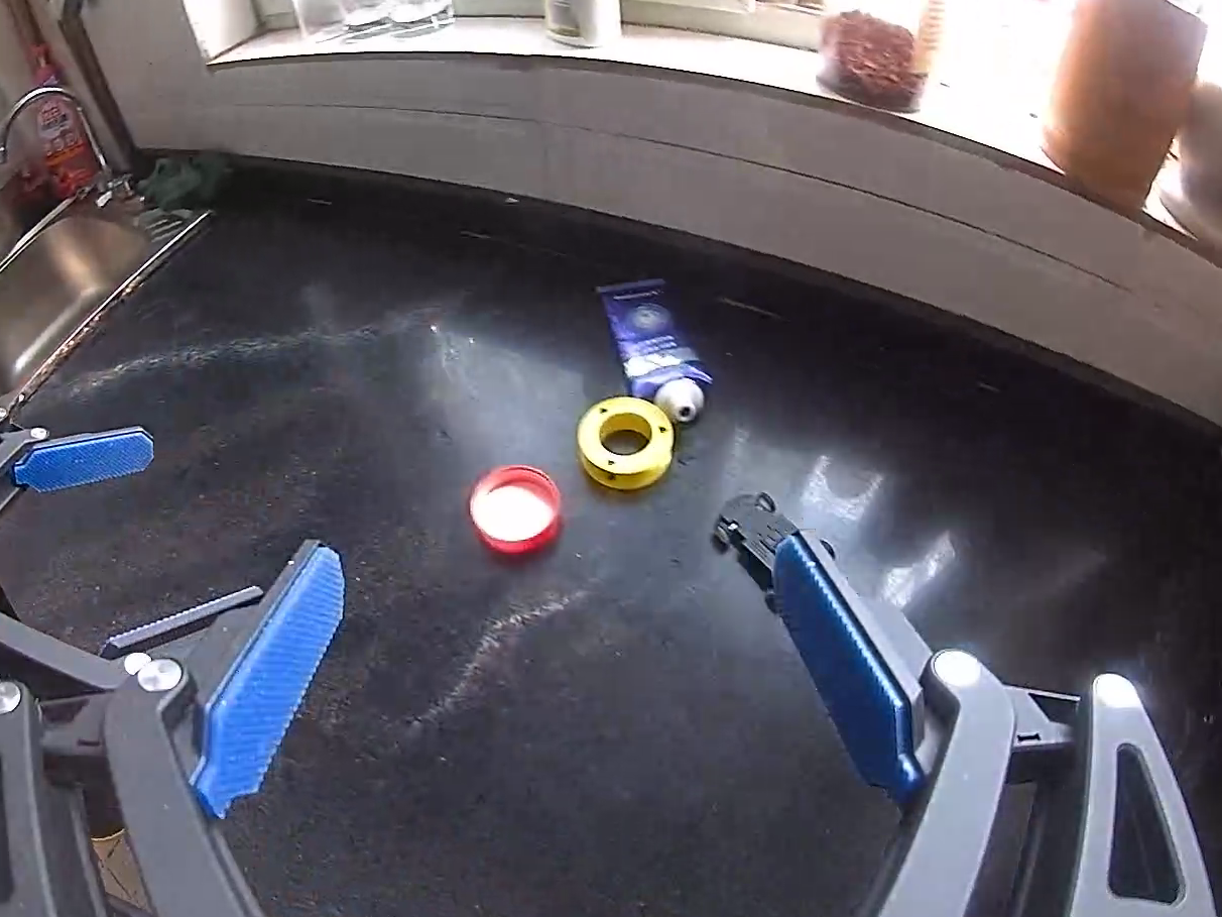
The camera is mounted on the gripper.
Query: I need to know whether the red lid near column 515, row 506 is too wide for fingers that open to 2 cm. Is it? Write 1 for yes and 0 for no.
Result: 1
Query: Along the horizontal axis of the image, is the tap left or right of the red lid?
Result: left
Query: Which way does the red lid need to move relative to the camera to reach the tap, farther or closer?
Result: farther
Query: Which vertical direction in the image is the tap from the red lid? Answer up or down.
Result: up
